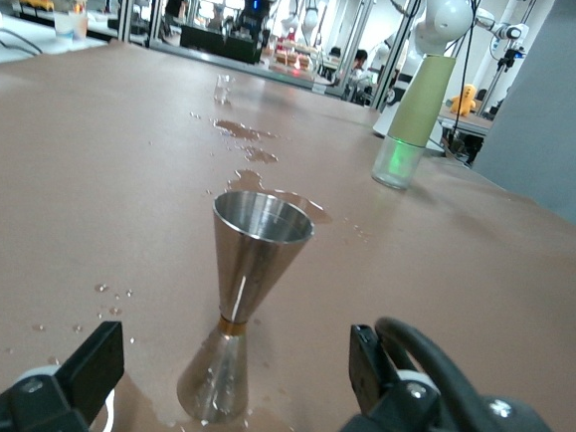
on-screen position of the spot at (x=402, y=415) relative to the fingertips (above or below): below
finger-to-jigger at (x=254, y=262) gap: 1.4 inches
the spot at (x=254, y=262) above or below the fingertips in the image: above
